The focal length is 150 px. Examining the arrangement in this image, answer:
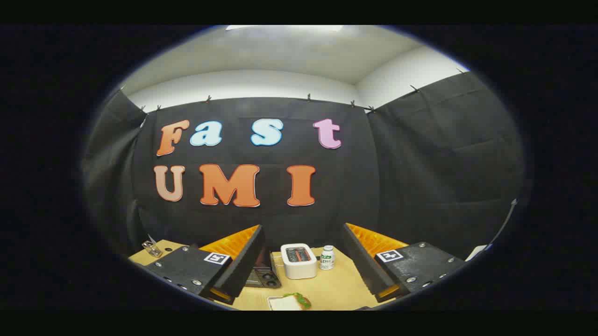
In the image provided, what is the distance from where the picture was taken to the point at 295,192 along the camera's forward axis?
774mm

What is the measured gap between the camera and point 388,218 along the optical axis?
0.813 meters

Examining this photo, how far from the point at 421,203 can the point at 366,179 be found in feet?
1.272

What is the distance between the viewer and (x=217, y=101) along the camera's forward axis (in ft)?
2.402

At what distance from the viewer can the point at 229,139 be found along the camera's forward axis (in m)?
0.721

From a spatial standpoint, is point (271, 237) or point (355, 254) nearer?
point (355, 254)

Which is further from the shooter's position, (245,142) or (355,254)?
(245,142)

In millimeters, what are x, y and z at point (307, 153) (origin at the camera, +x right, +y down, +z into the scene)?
(23, -129, 816)

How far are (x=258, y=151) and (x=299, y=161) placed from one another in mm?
225

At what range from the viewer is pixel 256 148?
0.752 m

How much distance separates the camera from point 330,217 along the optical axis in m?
0.806

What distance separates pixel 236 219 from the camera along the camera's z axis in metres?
0.684

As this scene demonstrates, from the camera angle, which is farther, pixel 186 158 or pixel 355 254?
pixel 186 158

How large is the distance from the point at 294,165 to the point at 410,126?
2.404ft

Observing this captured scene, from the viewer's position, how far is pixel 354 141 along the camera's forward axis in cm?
91.1

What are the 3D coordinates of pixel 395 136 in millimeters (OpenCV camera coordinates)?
(574, -272, 798)

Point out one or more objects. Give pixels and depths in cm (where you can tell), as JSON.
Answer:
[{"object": "small dark toaster oven", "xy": [264, 276], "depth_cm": 37.7}, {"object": "white plate", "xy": [280, 304]}, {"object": "white boxy appliance", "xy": [299, 260]}, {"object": "wooden table", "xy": [338, 289]}, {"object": "metal clip", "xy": [152, 248]}, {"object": "food", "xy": [299, 299]}]

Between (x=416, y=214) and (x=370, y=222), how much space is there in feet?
0.997
